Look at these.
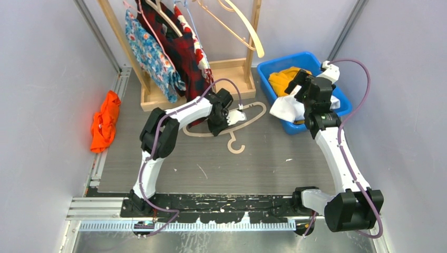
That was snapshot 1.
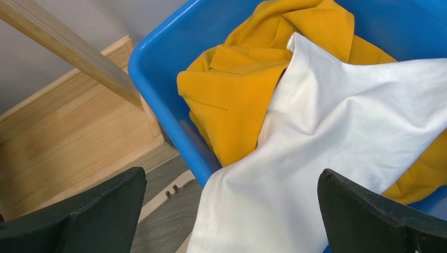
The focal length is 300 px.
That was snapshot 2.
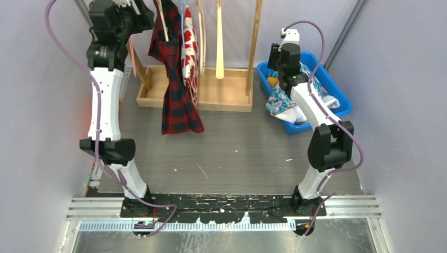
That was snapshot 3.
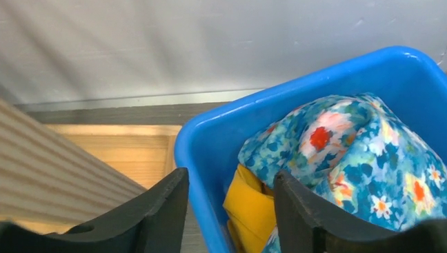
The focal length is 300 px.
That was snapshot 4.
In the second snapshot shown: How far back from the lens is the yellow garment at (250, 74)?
Roughly 0.304 metres.
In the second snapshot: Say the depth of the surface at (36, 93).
0.562 metres from the camera.
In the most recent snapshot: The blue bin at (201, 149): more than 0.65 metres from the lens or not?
no
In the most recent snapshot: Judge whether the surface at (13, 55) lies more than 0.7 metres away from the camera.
no
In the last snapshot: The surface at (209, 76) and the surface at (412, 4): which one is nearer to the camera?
The surface at (412, 4).
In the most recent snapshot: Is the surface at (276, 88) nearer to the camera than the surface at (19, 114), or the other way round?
Should be the surface at (19, 114).
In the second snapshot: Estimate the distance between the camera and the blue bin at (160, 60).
It's about 0.419 metres away.
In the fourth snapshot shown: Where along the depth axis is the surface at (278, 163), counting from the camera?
Somewhere near 0.313 metres.
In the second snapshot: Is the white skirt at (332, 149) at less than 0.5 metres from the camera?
yes
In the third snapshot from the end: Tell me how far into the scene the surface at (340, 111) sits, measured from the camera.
Close to 0.278 metres.
